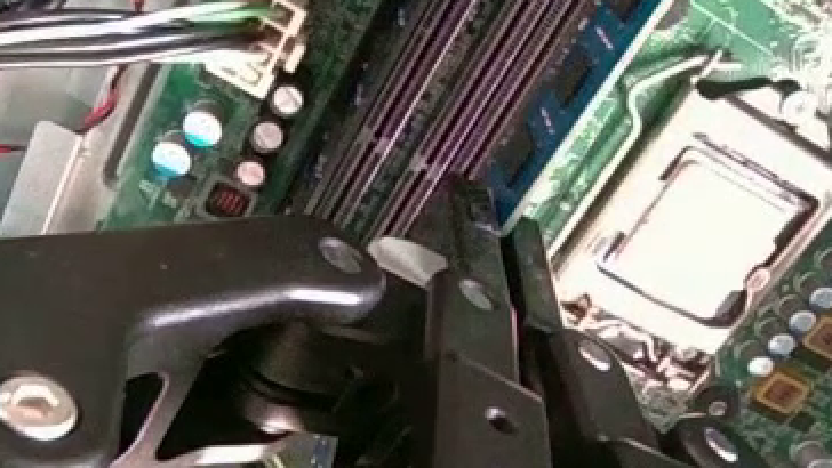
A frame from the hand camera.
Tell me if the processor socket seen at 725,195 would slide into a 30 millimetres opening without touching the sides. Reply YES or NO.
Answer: NO
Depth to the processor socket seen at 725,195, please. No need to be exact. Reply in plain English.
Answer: 196 millimetres.
